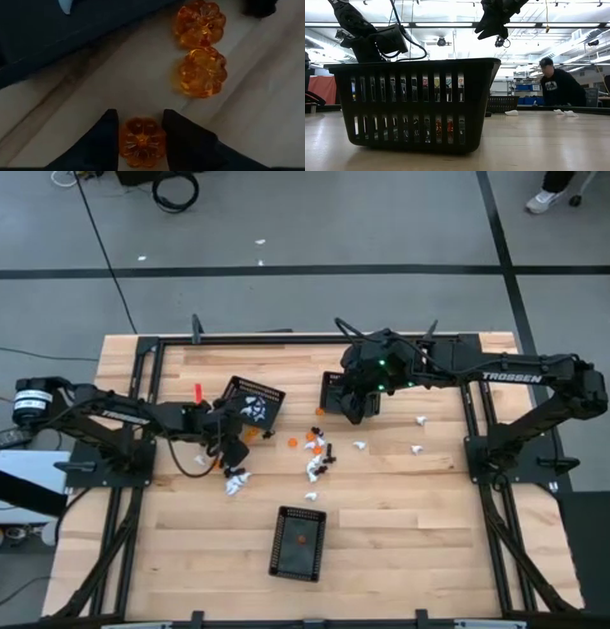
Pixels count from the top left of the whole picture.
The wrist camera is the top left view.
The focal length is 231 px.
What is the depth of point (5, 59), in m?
0.100
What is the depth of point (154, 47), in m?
0.107
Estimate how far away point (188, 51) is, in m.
0.106
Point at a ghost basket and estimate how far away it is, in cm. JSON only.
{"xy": [3, 39], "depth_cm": 10.1}
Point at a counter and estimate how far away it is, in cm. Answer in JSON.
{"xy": [266, 96], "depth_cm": 10.9}
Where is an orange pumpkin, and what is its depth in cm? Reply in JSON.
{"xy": [143, 142], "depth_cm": 9.7}
